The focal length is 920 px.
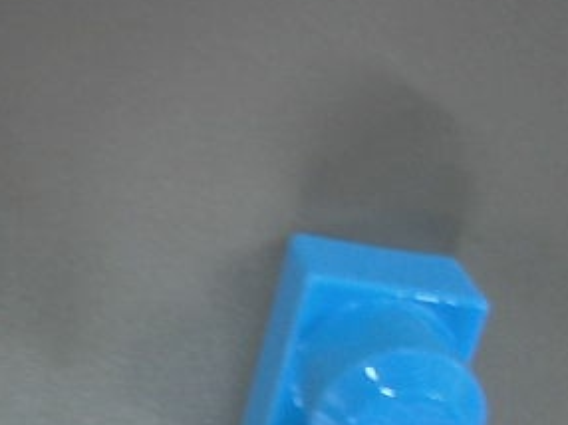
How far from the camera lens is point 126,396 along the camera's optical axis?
0.18 meters

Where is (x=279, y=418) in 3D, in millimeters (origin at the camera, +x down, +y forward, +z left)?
(37, 167, 1)

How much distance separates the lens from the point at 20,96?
0.16m

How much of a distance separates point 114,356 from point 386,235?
0.06 m

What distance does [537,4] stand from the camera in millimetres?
164

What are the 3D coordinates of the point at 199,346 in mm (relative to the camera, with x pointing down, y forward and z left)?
(26, 180, 17)

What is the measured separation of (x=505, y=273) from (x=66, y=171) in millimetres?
86

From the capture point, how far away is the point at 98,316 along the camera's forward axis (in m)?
0.17

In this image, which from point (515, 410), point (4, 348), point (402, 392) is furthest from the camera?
point (515, 410)

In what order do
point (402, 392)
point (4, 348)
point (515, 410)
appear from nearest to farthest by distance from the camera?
point (402, 392) → point (4, 348) → point (515, 410)

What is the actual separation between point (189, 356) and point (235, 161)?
0.134 feet

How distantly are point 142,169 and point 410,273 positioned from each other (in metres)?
0.05

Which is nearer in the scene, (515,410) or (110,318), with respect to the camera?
(110,318)

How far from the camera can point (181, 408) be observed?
0.604ft

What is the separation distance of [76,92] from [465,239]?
78 millimetres

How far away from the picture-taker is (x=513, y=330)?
0.19 m

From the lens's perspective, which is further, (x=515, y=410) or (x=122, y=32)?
(x=515, y=410)

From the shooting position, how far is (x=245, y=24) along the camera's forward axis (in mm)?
158

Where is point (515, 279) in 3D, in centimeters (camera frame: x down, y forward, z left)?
(1.3, 18.4, -4.5)

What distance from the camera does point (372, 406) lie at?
14.6 centimetres

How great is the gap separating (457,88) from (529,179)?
0.92 inches

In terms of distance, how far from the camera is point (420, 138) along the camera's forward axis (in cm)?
17.0
